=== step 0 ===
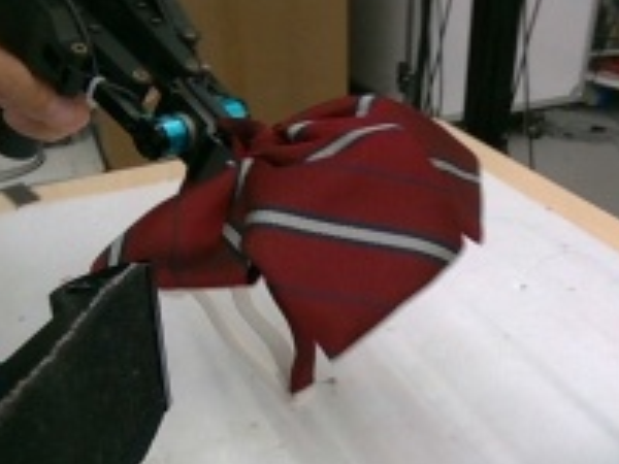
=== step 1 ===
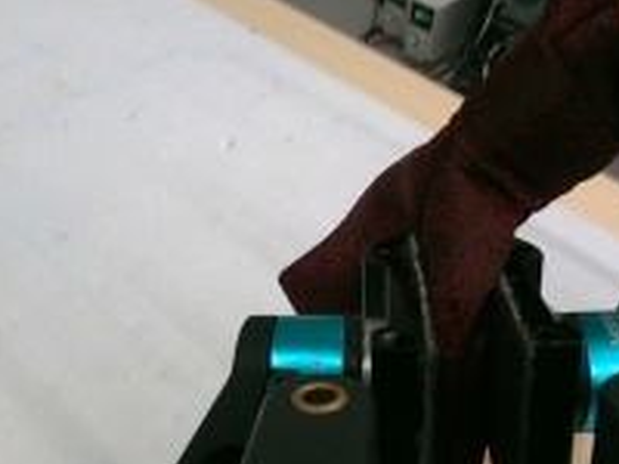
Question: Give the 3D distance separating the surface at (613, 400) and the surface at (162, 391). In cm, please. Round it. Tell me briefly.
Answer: 22 cm

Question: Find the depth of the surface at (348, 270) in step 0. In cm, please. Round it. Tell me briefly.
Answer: Approximately 18 cm.

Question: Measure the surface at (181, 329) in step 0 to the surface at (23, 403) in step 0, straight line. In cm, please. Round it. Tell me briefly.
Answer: I get 36 cm.

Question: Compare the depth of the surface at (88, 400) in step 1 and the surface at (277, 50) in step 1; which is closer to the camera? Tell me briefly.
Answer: The surface at (88, 400) in step 1, it seems.

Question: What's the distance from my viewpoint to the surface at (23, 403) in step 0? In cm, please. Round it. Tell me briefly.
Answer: It's 6 cm away.

